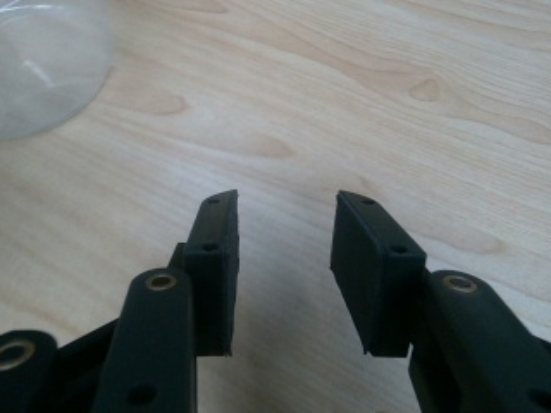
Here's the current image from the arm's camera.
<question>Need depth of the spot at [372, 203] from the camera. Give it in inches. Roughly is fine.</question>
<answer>roughly 4 in</answer>
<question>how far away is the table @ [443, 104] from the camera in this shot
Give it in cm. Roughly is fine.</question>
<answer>roughly 16 cm</answer>
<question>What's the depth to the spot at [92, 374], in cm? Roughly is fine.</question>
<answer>roughly 6 cm</answer>
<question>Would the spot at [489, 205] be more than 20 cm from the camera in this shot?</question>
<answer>nope</answer>
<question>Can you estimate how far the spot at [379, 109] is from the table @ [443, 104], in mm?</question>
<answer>roughly 28 mm</answer>
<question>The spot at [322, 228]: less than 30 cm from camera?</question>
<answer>yep</answer>
